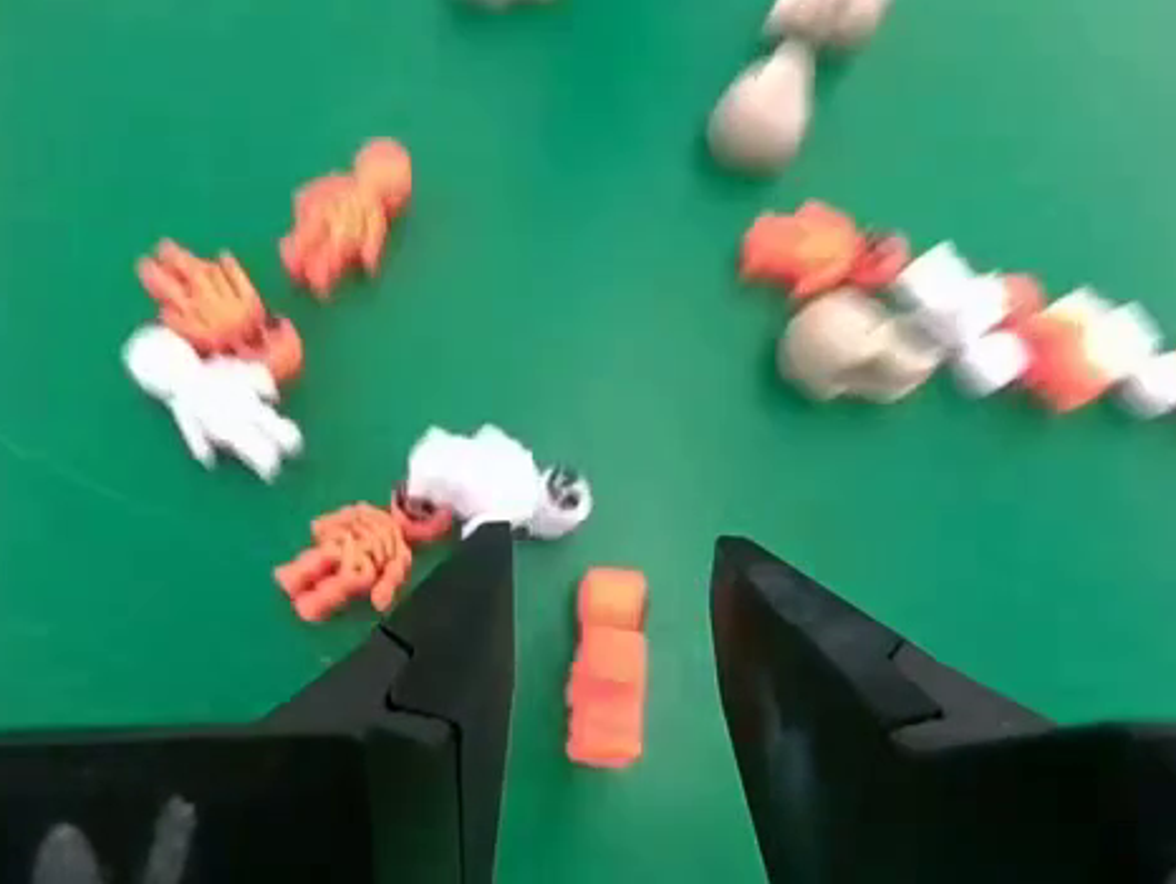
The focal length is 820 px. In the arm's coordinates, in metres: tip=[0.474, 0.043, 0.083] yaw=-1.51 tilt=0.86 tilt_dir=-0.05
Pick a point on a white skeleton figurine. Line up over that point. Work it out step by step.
White skeleton figurine: pixel (220, 392)
Spot straight below the gripper: (564, 648)
Error right in the image ≈ -0.066 m
Error up in the image ≈ 0.043 m
Image right, in the arm's axes = (cos(yaw), sin(yaw)) = (cos(-1.51), sin(-1.51)) = (0.061, -0.998)
Image up, in the arm's axes = (-sin(yaw), cos(yaw)) = (0.998, 0.061)
Move = error right × image right + error up × image up = -0.066 × (0.061, -0.998) + 0.043 × (0.998, 0.061) = (0.039, 0.068) m
Target = tip + move = (0.474, 0.043) + (0.039, 0.068) = (0.513, 0.111) m
Distance to move = √(0.039² + 0.068²) = 0.078 m
Lined up already (within 0.02 m)? 0.078 ≥ 0.02, so no
